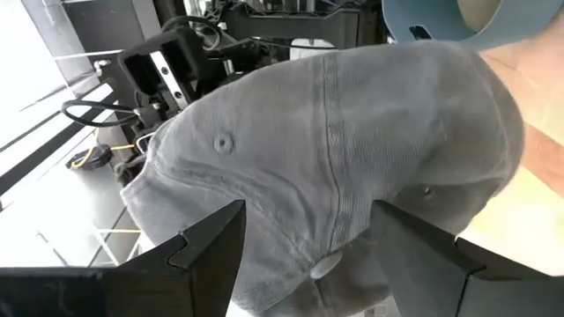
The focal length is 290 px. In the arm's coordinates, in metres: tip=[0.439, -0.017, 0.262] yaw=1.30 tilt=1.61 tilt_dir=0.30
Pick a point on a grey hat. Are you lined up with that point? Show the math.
Grey hat: pixel (347, 128)
Spot straight below the gripper: (311, 211)
Gap right in the picture ≈ -0.019 m (measured in the arm's xy plane; from this camera angle, the point appears right of the landing spot)
Gap up in the picture ≈ -0.025 m (measured in the arm's xy plane; from this camera angle, the point appears above the landing spot)
Picture right, in the arm's axes = (cos(yaw), sin(yaw)) = (cos(1.30), sin(1.30)) = (0.267, 0.964)
Picture up, in the arm's axes = (-sin(yaw), cos(yaw)) = (-0.964, 0.267)
Move = gap right × picture right + gap up × picture up = -0.019 × (0.267, 0.964) + (-0.025) × (-0.964, 0.267) = (0.019, -0.025) m
New position = tip + move = (0.439, -0.017) + (0.019, -0.025) = (0.458, -0.042) m
Length of the move = √(0.019² + (-0.025)²) = 0.031 m
Lined up (within 0.02 m)? 0.031 ≥ 0.02, so no
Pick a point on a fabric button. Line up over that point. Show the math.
Fabric button: pixel (328, 263)
Spot straight below the gripper: (311, 211)
Gap right in the picture ≈ 0.020 m
Gap up in the picture ≈ 0.014 m (measured in the arm's xy plane; from this camera angle, the point appears below the landing spot)
Picture right, in the arm's axes = (cos(yaw), sin(yaw)) = (cos(1.30), sin(1.30)) = (0.267, 0.964)
Picture up, in the arm's axes = (-sin(yaw), cos(yaw)) = (-0.964, 0.267)
Move = gap right × picture right + gap up × picture up = 0.020 × (0.267, 0.964) + 0.014 × (-0.964, 0.267) = (-0.008, 0.023) m
New position = tip + move = (0.439, -0.017) + (-0.008, 0.023) = (0.431, 0.006) m
Length of the move = √((-0.008)² + 0.023²) = 0.024 m
Lined up before the move (within 0.02 m)? 0.024 ≥ 0.02, so no
